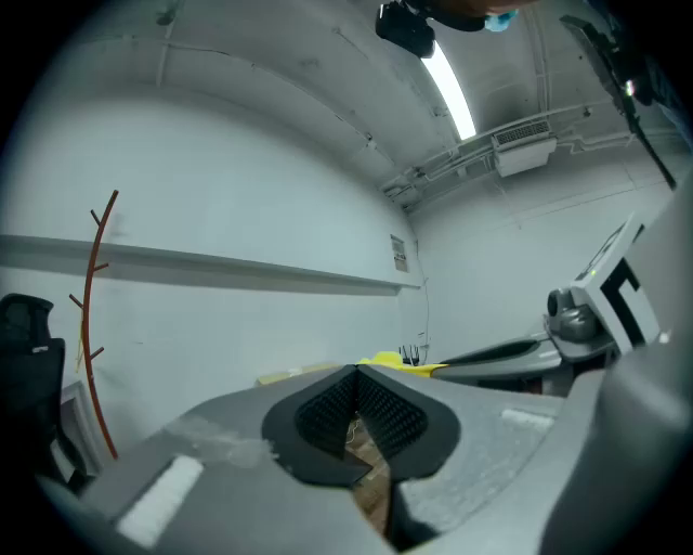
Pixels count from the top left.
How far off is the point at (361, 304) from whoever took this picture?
About 68.5 inches.
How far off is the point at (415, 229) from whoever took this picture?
About 110.3 inches.
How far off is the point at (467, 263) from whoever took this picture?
About 84.5 inches.
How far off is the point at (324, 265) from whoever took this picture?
About 51.5 inches.
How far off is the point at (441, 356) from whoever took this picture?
About 89.6 inches.
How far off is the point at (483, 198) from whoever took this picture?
About 76.8 inches.
